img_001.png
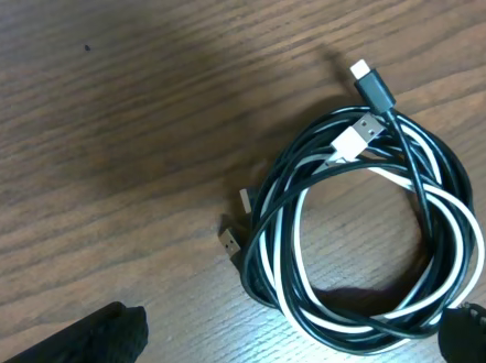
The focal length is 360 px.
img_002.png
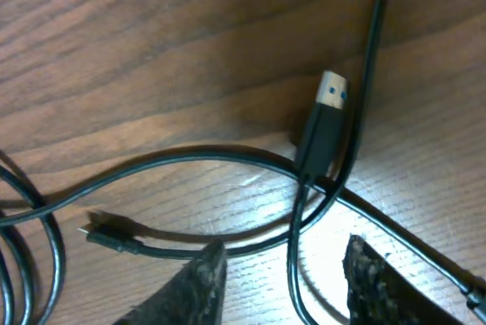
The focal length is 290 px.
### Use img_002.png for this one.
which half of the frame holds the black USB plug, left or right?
Right

